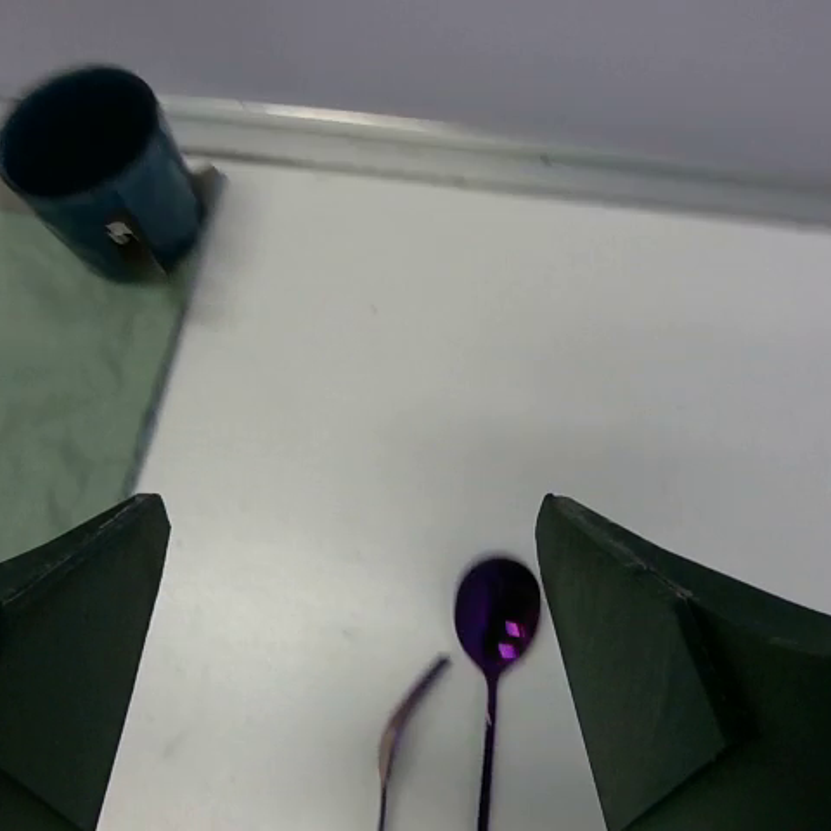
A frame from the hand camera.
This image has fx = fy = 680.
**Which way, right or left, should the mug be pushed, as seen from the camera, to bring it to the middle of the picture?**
right

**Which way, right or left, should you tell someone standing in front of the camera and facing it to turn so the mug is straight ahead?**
right

